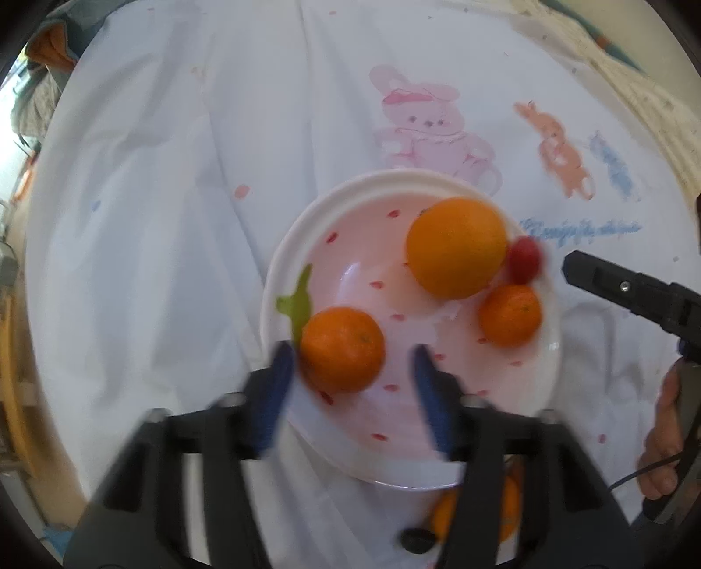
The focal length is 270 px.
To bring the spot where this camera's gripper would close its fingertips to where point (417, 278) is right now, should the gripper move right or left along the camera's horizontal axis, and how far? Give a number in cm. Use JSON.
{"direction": "right", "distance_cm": 3.7}

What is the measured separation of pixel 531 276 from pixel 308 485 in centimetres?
18.7

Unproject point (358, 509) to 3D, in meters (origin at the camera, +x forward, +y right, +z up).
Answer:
(0.118, 0.003, -0.137)

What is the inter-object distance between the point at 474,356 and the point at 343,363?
0.106m

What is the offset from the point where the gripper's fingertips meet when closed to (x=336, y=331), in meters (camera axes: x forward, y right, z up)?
(-0.026, -0.006, 0.015)

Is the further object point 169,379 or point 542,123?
point 542,123

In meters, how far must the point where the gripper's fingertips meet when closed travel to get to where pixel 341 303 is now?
0.036

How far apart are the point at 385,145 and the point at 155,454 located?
0.225m

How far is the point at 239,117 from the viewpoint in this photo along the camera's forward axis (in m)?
0.171

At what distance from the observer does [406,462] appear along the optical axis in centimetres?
12.0

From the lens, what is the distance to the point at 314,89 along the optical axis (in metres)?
0.188

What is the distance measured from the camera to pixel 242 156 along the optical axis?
0.544 ft

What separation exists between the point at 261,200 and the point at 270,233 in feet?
0.081

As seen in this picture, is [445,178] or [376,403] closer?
[376,403]

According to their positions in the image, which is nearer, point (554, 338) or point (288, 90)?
point (554, 338)

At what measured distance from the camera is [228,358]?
13.0cm

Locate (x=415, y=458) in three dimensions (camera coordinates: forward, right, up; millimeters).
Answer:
(123, 35, -99)

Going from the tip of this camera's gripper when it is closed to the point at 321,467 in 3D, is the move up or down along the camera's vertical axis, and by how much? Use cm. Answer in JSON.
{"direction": "down", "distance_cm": 6.8}

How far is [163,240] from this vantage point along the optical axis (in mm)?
135

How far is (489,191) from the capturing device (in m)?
0.193

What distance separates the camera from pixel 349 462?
0.110 metres

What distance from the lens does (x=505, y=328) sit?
5.60 inches

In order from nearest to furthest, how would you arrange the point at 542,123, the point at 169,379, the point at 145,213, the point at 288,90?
1. the point at 169,379
2. the point at 145,213
3. the point at 288,90
4. the point at 542,123

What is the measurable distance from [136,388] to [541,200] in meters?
0.337

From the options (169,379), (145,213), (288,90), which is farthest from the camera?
(288,90)

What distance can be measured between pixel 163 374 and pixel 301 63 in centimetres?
27.5

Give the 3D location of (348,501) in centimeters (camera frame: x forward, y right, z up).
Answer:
(11.9, -0.2, -13.0)
